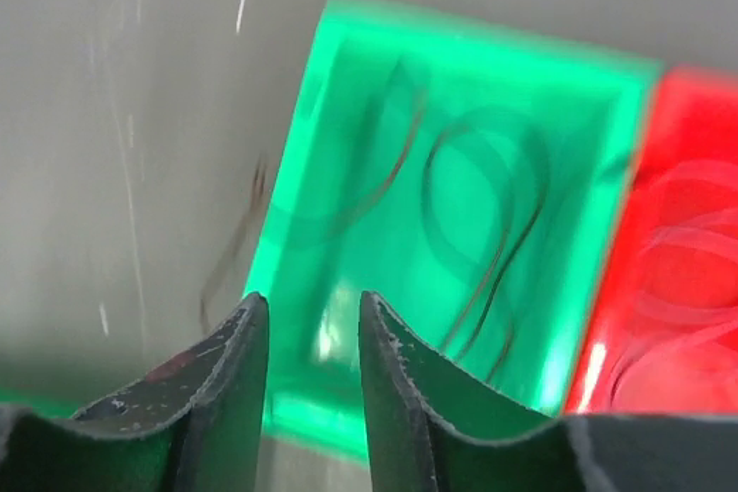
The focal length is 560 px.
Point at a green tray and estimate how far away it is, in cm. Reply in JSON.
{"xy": [517, 125], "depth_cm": 26.2}
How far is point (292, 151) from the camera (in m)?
0.204
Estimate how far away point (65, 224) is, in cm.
30.9
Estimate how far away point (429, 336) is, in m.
0.268
